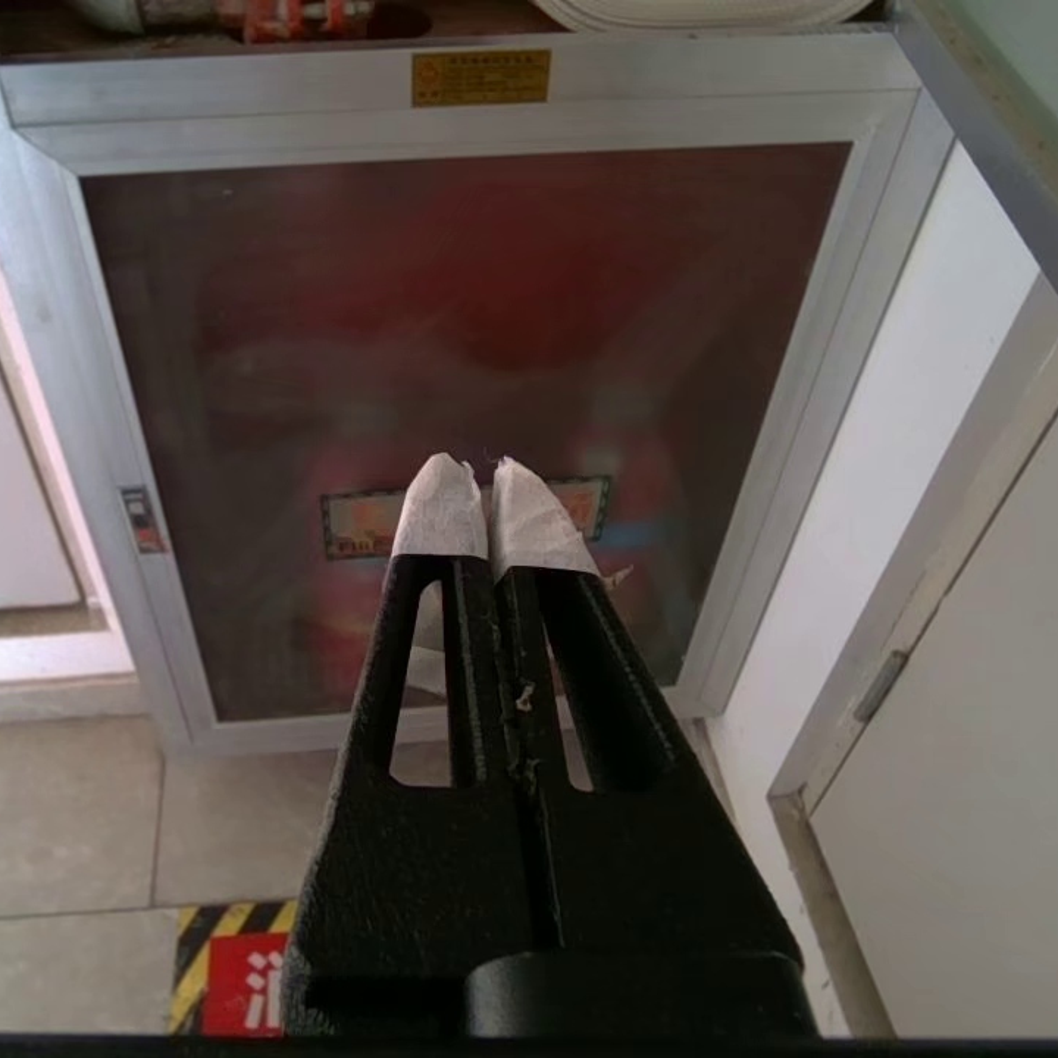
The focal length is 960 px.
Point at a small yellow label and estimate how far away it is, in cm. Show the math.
Pixel: (460, 78)
Edges: (413, 80), (548, 75)
Size in pixels = sqrt((548 - 413)^2 + (80 - 75)^2) = 135 px
Physical size: about 9.0 cm
Depth = focal length * physical size / size in pixels = 960 * 9.0 / 135 = 64.0 cm
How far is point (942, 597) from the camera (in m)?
0.792
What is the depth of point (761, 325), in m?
0.793
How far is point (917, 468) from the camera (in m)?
0.761
